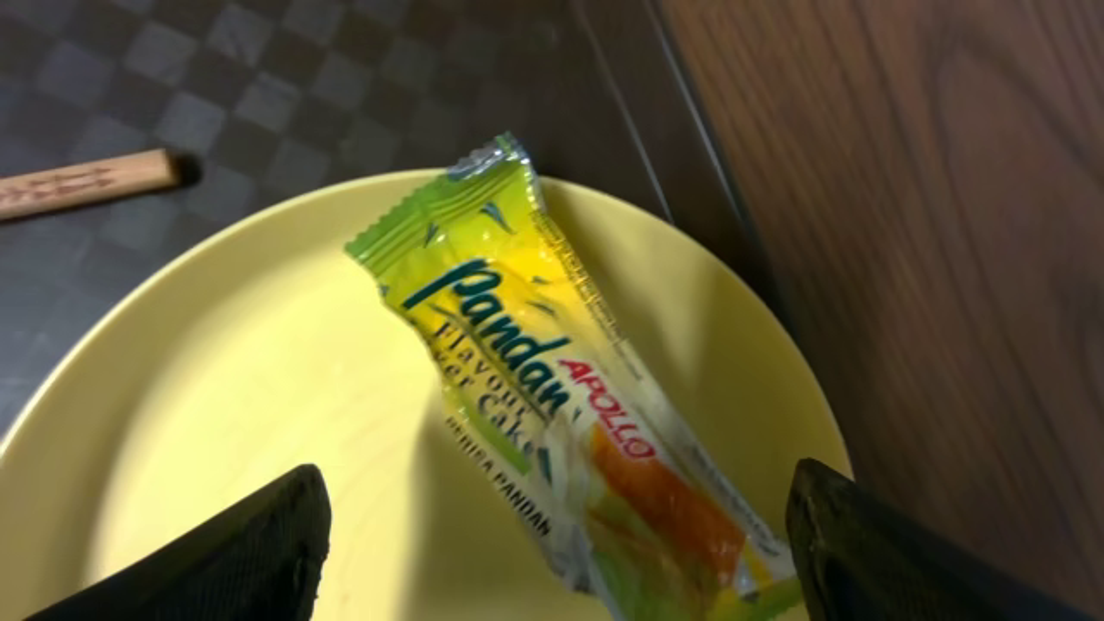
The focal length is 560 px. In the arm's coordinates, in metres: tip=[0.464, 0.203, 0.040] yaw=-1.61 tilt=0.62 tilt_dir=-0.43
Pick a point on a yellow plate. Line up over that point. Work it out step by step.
Yellow plate: at (250, 371)
Spot straight below the gripper: (517, 489)
Offset right in the image ≈ -0.056 m
Offset up in the image ≈ 0.024 m
Image right, in the arm's axes = (cos(yaw), sin(yaw)) = (cos(-1.61), sin(-1.61)) = (-0.039, -0.999)
Image up, in the arm's axes = (-sin(yaw), cos(yaw)) = (0.999, -0.039)
Move = offset right × image right + offset up × image up = -0.056 × (-0.039, -0.999) + 0.024 × (0.999, -0.039) = (0.026, 0.055) m
New position = tip + move = (0.464, 0.203) + (0.026, 0.055) = (0.490, 0.258) m
Length of the move = √(0.026² + 0.055²) = 0.061 m
Lined up before moving (within 0.02 m)? 0.061 ≥ 0.02, so no
